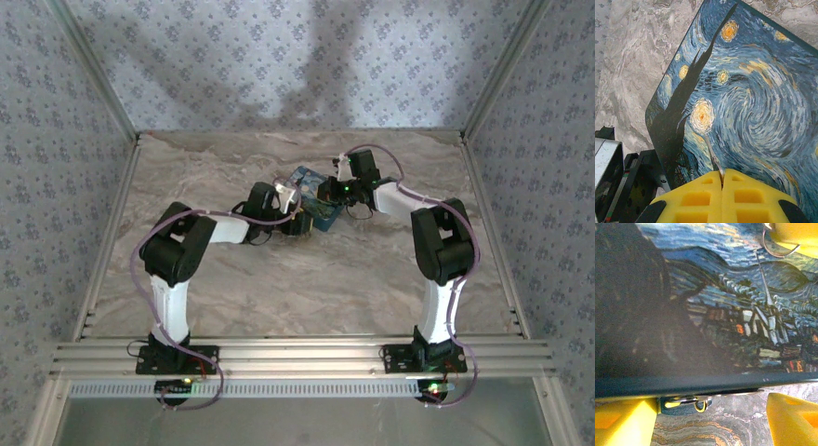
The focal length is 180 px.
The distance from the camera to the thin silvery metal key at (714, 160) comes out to 4.4 inches.
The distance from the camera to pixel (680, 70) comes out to 5.9 inches.
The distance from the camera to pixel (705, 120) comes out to 4.8 inches.
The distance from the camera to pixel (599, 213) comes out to 3.9 inches.
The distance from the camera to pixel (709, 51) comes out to 5.1 inches.
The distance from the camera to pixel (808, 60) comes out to 3.3 inches.
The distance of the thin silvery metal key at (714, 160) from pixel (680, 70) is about 3.1 inches.
